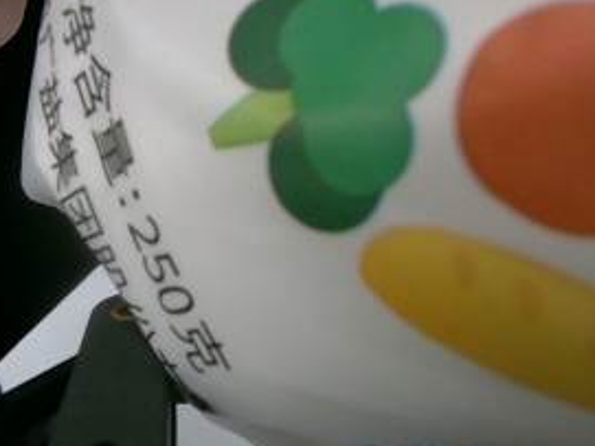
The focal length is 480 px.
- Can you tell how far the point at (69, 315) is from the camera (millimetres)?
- around 347 millimetres
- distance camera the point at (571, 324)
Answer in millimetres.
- around 52 millimetres
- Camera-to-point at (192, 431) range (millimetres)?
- around 213 millimetres
